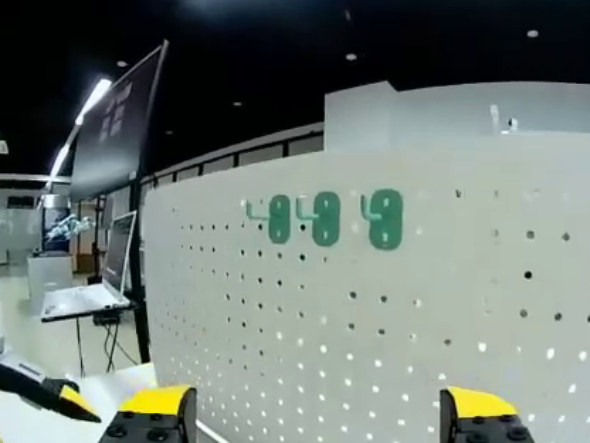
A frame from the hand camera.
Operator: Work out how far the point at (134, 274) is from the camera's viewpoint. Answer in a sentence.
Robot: Seen from the camera, the point at (134, 274) lies at a depth of 78.0 centimetres.
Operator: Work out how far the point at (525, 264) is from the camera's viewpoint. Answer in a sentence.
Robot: Seen from the camera, the point at (525, 264) lies at a depth of 14.8 centimetres.
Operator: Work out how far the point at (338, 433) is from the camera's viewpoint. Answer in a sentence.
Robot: Seen from the camera, the point at (338, 433) lies at a depth of 22.5 centimetres.
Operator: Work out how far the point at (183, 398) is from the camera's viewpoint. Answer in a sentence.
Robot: Seen from the camera, the point at (183, 398) lies at a depth of 9.2 centimetres.
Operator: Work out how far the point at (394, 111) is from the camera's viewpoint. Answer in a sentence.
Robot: Seen from the camera, the point at (394, 111) lies at a depth of 272.3 centimetres.
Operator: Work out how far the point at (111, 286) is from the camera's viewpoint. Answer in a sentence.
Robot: Seen from the camera, the point at (111, 286) lies at a depth of 78.7 centimetres.
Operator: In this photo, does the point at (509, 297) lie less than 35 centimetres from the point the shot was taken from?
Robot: Yes
